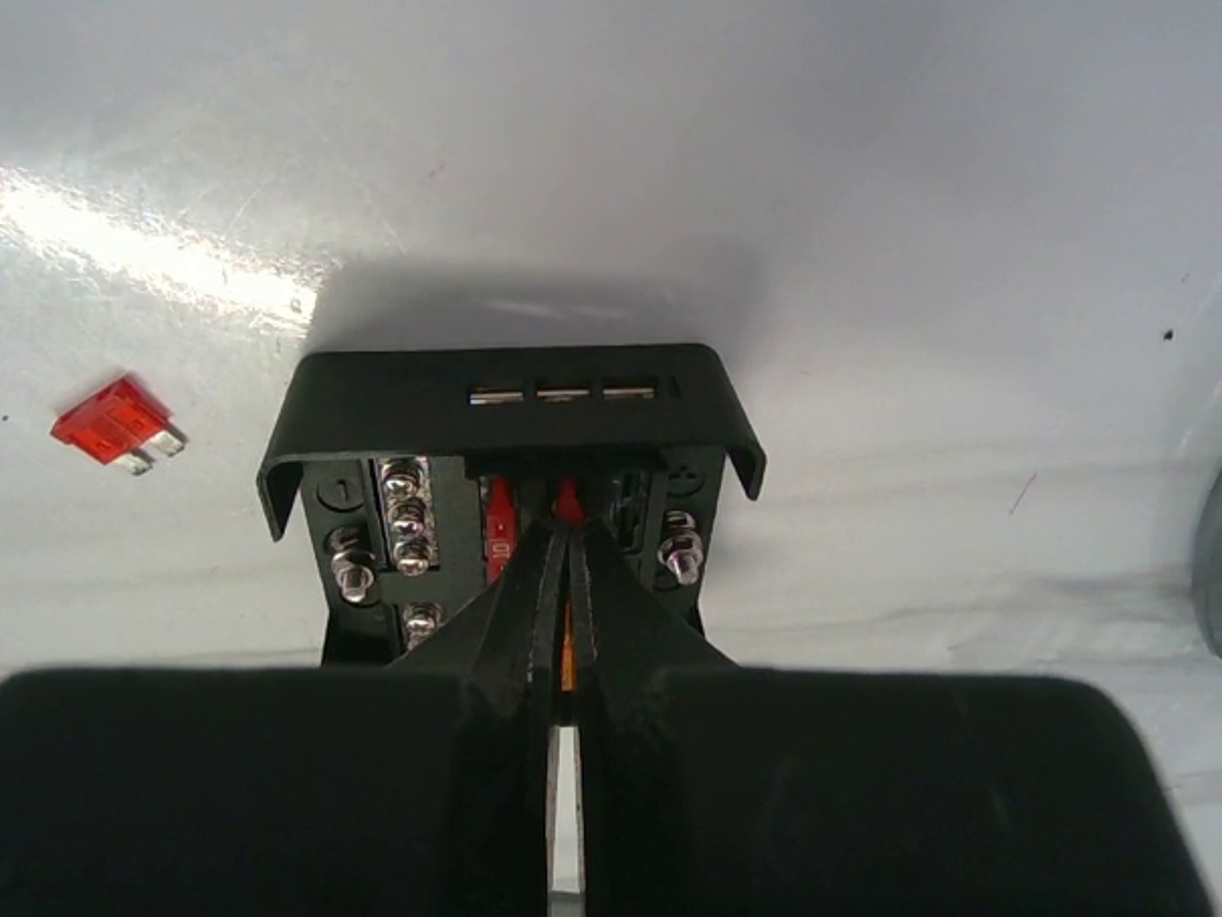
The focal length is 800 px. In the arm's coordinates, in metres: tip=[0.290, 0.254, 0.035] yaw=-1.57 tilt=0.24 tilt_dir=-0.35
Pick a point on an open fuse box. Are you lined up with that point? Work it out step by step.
Open fuse box: at (516, 433)
Where the gripper would land: (543, 433)
Gap right in the picture ≈ -0.006 m
Gap up in the picture ≈ 0.021 m
Picture right, in the arm's axes = (cos(yaw), sin(yaw)) = (cos(-1.57), sin(-1.57)) = (0.001, -1.000)
Picture up, in the arm's axes = (-sin(yaw), cos(yaw)) = (1.000, 0.001)
Move = gap right · picture right + gap up · picture up = -0.006 · (0.001, -1.000) + 0.021 · (1.000, 0.001) = (0.021, 0.006) m
Target = tip + move = (0.290, 0.254) + (0.021, 0.006) = (0.311, 0.260) m
Length of the move = √(0.021² + 0.006²) = 0.022 m
Lined up (within 0.02 m)? 0.022 ≥ 0.02, so no
